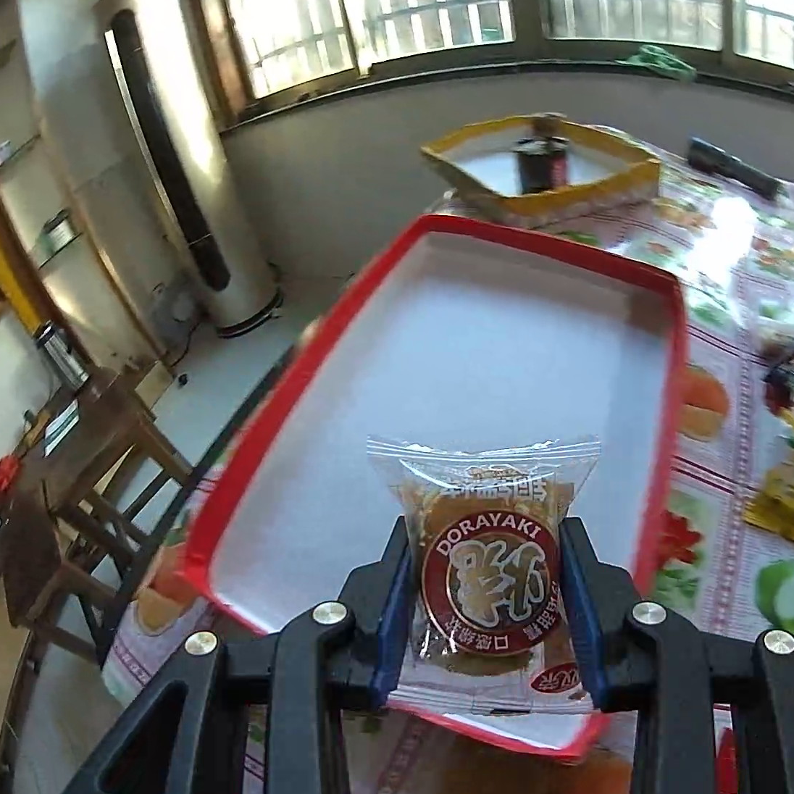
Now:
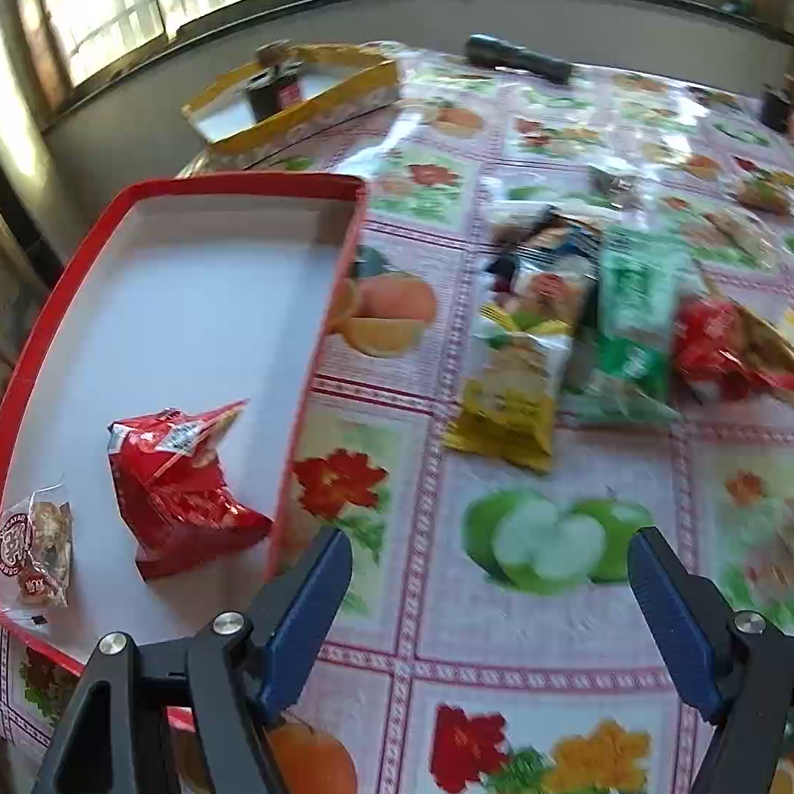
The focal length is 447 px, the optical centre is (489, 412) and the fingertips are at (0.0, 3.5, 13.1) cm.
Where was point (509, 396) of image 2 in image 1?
out of view
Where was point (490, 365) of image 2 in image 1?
[788, 461]
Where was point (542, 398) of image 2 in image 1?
out of view
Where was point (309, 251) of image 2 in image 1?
[625, 330]
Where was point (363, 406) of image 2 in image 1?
[684, 478]
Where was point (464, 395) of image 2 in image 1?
[764, 481]
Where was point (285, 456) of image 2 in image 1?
[641, 511]
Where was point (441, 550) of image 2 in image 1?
[738, 603]
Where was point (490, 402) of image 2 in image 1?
[786, 490]
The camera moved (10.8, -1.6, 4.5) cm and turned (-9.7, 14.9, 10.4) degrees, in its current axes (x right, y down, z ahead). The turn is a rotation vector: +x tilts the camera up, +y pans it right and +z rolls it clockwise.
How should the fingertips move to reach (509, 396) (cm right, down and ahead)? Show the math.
In image 1: out of view, so can't triangulate
Estimated depth ≈ 20.1 cm
Right of the camera = (x − centre x) × depth ÷ focal length = (509 − 489) × 20.1 ÷ 447 = 0.9 cm
Down from the camera = (y − centre y) × depth ÷ focal length = (396 − 412) × 20.1 ÷ 447 = -0.7 cm
From the fingertips = (right, down, depth) − fingertips = (0.9, -0.7, 20.1) − (0.0, 3.5, 13.1) = (0.9, -4.2, 7.0) cm
Between the fingers? no
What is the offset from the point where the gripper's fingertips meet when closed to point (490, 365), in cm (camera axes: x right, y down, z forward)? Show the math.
In image 1: (788, 461)
Lens distortion: too large to triangulate
Estimated depth ≈ 20.3 cm
Right of the camera = (x − centre x) × depth ÷ focal length = (490 − 489) × 20.3 ÷ 447 = 0.0 cm
Down from the camera = (y − centre y) × depth ÷ focal length = (365 − 412) × 20.3 ÷ 447 = -2.1 cm
From the fingertips = (right, down, depth) − fingertips = (0.0, -2.1, 20.3) − (0.0, 3.5, 13.1) = (0.0, -5.6, 7.2) cm
Between the fingers? no
